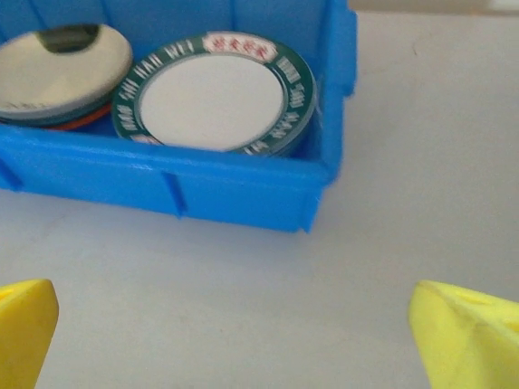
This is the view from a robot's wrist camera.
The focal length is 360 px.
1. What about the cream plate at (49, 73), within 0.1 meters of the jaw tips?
No.
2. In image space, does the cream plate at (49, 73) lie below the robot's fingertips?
No.
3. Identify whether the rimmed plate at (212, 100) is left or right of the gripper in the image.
Left.
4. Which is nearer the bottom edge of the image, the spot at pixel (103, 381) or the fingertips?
The spot at pixel (103, 381).
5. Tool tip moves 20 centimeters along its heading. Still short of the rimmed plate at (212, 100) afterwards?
Yes.
